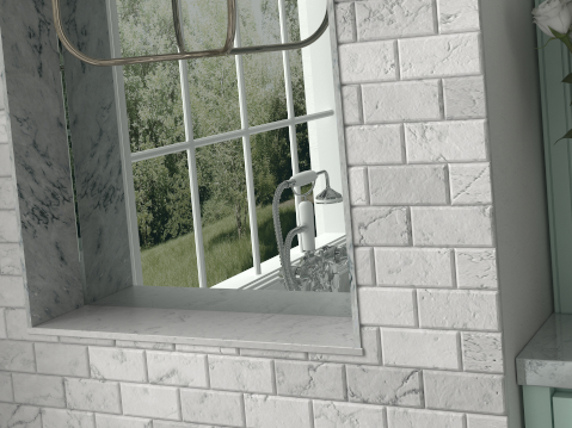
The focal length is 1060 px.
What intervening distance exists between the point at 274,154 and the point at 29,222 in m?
0.51

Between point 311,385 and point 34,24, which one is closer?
point 311,385

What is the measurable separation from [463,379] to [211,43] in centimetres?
78

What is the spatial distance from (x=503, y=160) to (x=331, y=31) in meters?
0.34

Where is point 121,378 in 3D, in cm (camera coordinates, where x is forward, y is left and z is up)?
(202, 31, -31)

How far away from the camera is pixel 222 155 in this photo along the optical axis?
80.9 inches

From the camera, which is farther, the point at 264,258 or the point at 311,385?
the point at 264,258

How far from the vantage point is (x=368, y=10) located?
1691 mm

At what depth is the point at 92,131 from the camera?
2175 millimetres

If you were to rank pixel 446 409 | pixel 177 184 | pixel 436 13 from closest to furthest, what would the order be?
pixel 436 13 < pixel 446 409 < pixel 177 184

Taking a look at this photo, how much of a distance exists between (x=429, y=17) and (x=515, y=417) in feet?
2.15

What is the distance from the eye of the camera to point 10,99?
2028 millimetres

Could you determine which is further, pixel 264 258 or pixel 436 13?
pixel 264 258

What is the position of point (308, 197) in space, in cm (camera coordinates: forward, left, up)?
(199, -4, 3)

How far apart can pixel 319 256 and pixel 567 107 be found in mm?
522

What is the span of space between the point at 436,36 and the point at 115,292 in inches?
36.6

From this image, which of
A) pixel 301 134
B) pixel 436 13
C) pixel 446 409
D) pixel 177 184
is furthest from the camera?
pixel 177 184

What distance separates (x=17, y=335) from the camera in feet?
6.94

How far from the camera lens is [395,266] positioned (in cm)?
175

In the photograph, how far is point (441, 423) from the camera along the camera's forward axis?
1763 millimetres

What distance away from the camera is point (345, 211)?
1.76m

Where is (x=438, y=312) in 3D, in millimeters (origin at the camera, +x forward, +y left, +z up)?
(1731, -241, -156)

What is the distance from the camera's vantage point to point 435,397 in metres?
1.76
